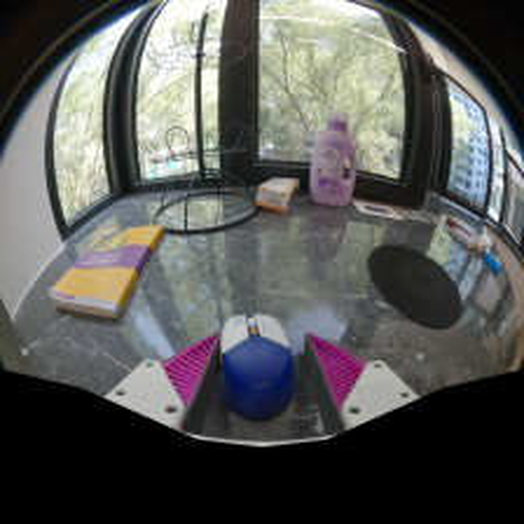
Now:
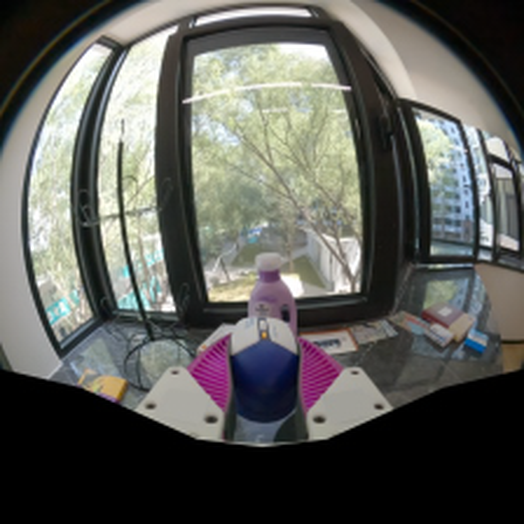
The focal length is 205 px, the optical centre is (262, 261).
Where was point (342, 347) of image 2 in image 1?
[391, 215]
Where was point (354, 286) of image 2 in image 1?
[394, 174]
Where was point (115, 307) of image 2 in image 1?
[139, 179]
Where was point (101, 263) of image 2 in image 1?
[131, 133]
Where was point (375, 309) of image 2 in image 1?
[411, 200]
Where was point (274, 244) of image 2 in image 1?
hidden
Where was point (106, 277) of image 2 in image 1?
[134, 147]
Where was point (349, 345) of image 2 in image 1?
[396, 216]
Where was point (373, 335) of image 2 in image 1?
[413, 217]
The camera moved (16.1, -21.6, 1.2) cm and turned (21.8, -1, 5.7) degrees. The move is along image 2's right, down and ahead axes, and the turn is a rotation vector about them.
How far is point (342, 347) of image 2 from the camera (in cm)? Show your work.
In image 1: (391, 215)
Lens distortion: too large to triangulate
Depth ~ 50.8 cm
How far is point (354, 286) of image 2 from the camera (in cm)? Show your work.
In image 1: (394, 174)
Lens distortion: too large to triangulate
Depth ~ 65.9 cm
